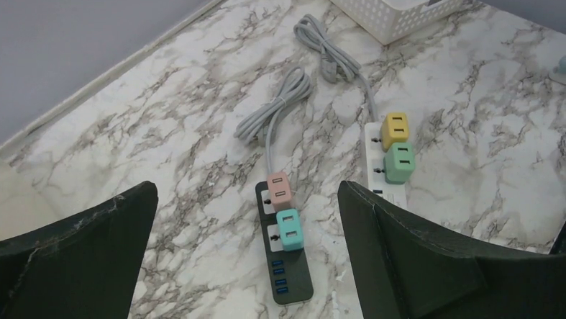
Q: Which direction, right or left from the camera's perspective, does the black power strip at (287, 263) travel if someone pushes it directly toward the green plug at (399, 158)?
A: Right
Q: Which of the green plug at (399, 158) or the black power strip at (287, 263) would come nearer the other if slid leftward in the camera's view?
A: The green plug
